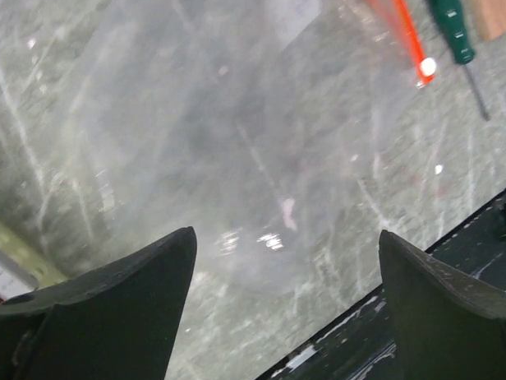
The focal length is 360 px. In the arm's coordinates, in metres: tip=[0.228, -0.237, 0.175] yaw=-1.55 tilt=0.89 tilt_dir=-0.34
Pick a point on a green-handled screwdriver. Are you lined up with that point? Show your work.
Green-handled screwdriver: at (455, 29)
Going straight down, the gripper lands at: (216, 203)
Error right in the picture ≈ 0.229 m
Error up in the picture ≈ 0.170 m
Picture right, in the arm's axes = (cos(yaw), sin(yaw)) = (cos(-1.55), sin(-1.55)) = (0.021, -1.000)
Picture up, in the arm's axes = (-sin(yaw), cos(yaw)) = (1.000, 0.021)
Move = error right × picture right + error up × picture up = 0.229 × (0.021, -1.000) + 0.170 × (1.000, 0.021) = (0.175, -0.225) m
Goal = tip + move = (0.228, -0.237) + (0.175, -0.225) = (0.403, -0.462) m
Length of the move = √(0.175² + (-0.225)²) = 0.285 m
Lined up (within 0.02 m)? 0.285 ≥ 0.02, so no
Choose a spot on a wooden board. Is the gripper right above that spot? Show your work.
Wooden board: at (497, 18)
Going straight down, the gripper lands at: (216, 203)
Error right in the picture ≈ 0.293 m
Error up in the picture ≈ 0.194 m
Picture right, in the arm's axes = (cos(yaw), sin(yaw)) = (cos(-1.55), sin(-1.55)) = (0.021, -1.000)
Picture up, in the arm's axes = (-sin(yaw), cos(yaw)) = (1.000, 0.021)
Move = error right × picture right + error up × picture up = 0.293 × (0.021, -1.000) + 0.194 × (1.000, 0.021) = (0.200, -0.289) m
Goal = tip + move = (0.228, -0.237) + (0.200, -0.289) = (0.428, -0.526) m
Length of the move = √(0.200² + (-0.289)²) = 0.351 m
Lined up (within 0.02 m)? 0.351 ≥ 0.02, so no
